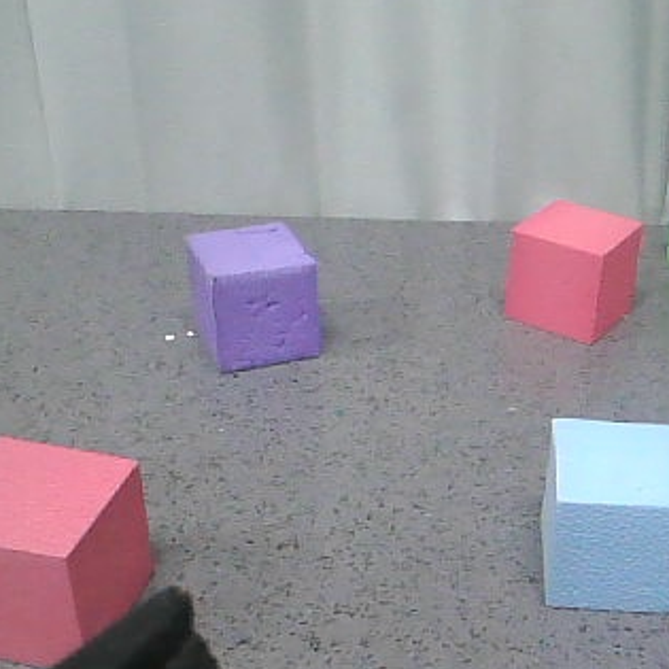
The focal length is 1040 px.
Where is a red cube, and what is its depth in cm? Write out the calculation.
Position in the image: (32, 542)
Edge pixels: (12, 659), (48, 445)
Apparent span = √((48 − 12)² + (659 − 445)²) = 217 px
True span ≈ 8.3 cm
Distance from the camera = focal length × true span / apparent span = 1040 × 8.3 / 217 = 39.8 cm
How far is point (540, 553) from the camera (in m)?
0.476
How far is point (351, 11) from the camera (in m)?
0.696
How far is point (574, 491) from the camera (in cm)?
42.0
